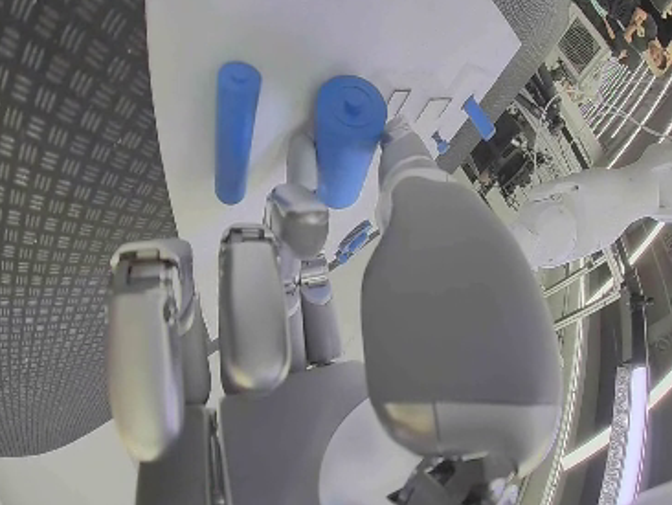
What's the real length of the slimmer blue peg, longest dimension (centimeters)? Reply in plain English. Looks like 4.7 centimetres.
Give the depth of the slimmer blue peg relative to the camera. Report lengths in centimeters. Reply in plain English. 7.4 centimetres, roughly.
